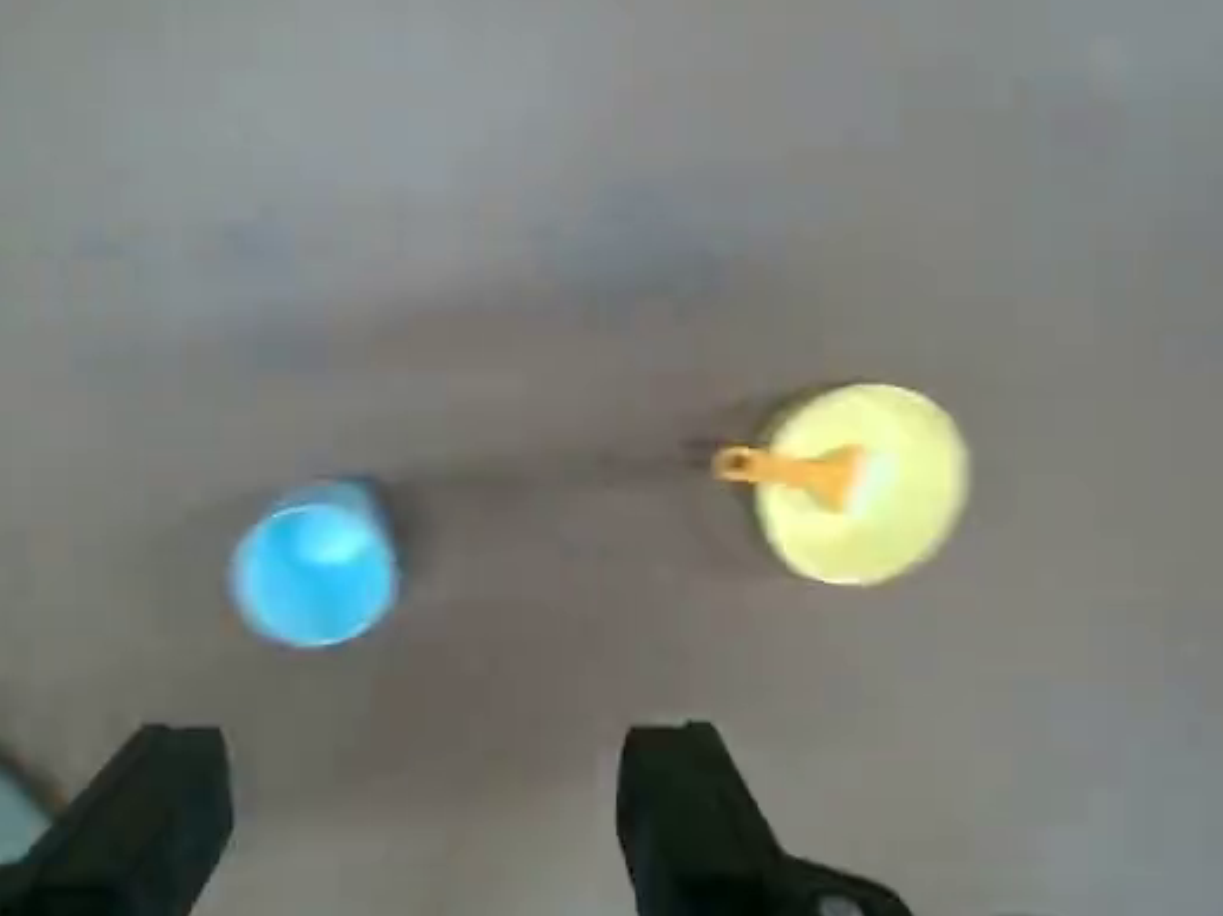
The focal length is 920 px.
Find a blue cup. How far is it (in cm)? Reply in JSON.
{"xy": [312, 572], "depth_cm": 53.0}
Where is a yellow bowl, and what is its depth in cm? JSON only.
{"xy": [912, 489], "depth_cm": 54.0}
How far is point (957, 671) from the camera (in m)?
0.603
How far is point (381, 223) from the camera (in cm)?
49.5
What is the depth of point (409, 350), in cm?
51.4
